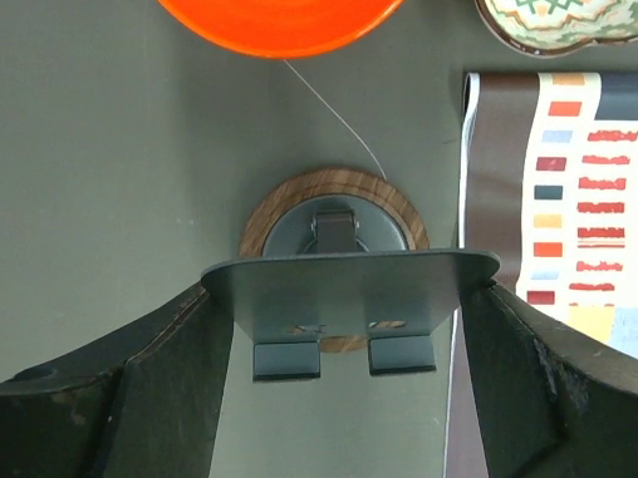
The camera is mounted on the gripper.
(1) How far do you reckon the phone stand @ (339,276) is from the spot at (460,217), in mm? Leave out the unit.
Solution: 145
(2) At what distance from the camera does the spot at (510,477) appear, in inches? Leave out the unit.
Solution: 4.1
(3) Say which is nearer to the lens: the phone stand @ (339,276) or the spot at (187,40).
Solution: phone stand @ (339,276)
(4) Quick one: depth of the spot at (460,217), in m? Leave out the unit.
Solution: 0.238
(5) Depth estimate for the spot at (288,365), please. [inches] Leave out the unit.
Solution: 6.5
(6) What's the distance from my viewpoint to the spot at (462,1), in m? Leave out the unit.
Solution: 0.214
